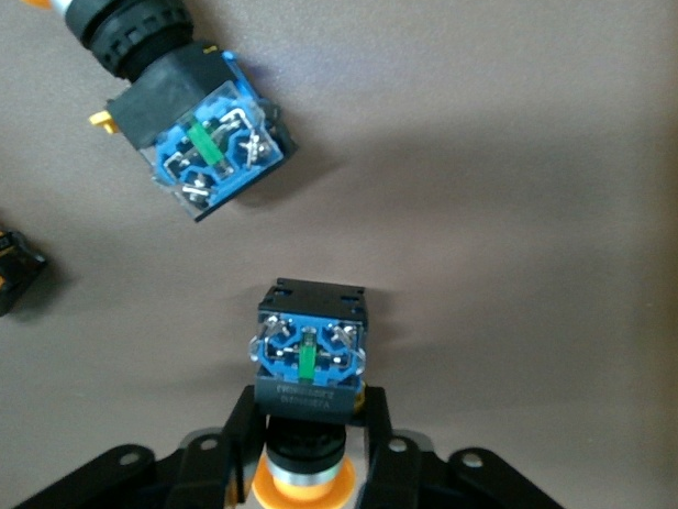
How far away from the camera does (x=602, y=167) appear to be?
0.448 feet

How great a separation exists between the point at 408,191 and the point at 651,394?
12.4cm

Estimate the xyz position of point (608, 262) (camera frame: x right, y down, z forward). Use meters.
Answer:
(0.094, 0.003, 0.146)

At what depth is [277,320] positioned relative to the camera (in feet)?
0.44

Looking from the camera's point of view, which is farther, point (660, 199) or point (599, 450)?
point (599, 450)

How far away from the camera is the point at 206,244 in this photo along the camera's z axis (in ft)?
0.51

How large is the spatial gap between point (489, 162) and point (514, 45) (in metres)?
0.04

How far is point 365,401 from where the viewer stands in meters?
0.14

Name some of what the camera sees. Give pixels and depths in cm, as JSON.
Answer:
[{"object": "yellow button", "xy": [303, 502], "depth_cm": 14.3}]

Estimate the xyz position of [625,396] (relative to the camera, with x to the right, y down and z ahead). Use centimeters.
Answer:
(11.1, 5.5, 16.1)

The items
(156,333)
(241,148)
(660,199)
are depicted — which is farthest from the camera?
(156,333)

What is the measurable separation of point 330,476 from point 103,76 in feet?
0.50

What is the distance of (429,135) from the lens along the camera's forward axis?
138mm

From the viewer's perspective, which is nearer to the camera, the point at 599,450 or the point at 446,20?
the point at 446,20

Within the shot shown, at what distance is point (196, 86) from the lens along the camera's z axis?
0.11 meters

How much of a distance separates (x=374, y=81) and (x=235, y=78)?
44 millimetres

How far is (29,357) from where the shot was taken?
17.7cm

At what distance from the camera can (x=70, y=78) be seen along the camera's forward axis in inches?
5.54
